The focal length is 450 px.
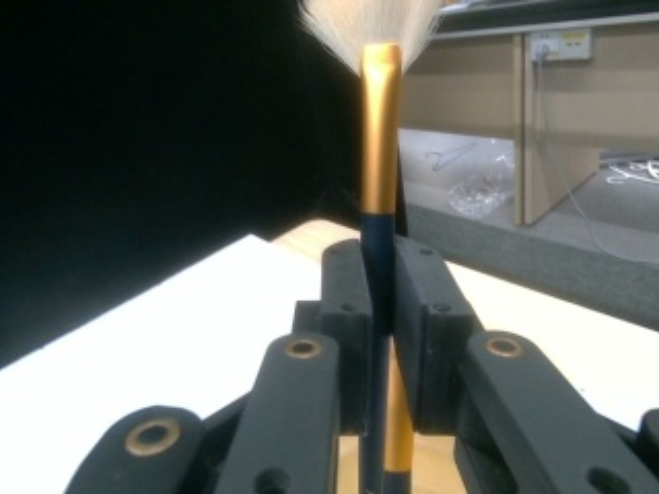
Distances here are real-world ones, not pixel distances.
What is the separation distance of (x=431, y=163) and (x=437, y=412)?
91.87 inches

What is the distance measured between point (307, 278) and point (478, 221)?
1.458 m

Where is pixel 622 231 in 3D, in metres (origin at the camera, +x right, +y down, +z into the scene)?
(1.009, -0.053, 1.516)

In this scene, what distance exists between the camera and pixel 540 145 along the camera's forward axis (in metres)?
1.449

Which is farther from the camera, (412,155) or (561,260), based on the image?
(412,155)

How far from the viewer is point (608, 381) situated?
0.945 feet

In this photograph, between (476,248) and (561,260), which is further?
(476,248)

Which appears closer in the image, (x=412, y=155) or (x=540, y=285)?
(x=540, y=285)

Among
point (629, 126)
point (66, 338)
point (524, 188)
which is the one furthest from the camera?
point (524, 188)

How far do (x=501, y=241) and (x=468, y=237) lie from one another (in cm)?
12.2

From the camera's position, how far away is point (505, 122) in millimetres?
1526

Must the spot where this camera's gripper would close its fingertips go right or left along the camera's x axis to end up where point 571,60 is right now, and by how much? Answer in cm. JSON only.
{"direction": "right", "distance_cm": 67.6}

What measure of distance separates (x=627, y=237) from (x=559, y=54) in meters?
0.660

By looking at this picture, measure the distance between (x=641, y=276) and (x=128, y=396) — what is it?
145.8 centimetres

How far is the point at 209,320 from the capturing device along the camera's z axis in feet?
1.354

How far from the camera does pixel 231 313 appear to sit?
41.4 centimetres

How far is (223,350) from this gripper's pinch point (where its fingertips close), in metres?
0.287

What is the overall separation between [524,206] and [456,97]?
46.9 cm

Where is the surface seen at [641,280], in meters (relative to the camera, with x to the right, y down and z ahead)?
(0.926, 0.101, 1.306)

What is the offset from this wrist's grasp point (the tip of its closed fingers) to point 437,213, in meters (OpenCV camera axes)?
(0.452, -0.151, 1.795)

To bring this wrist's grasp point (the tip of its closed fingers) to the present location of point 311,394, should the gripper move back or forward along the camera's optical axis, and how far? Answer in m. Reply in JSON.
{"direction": "back", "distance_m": 0.052}

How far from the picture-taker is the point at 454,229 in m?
1.776

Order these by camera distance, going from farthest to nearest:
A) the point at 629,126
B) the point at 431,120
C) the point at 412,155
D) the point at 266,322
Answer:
the point at 412,155 → the point at 431,120 → the point at 629,126 → the point at 266,322

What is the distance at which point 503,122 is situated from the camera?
1535mm

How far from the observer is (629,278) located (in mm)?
1323

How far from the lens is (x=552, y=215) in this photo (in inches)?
66.72

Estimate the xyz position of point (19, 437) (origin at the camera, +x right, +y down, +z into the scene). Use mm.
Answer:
(-229, 141, 331)
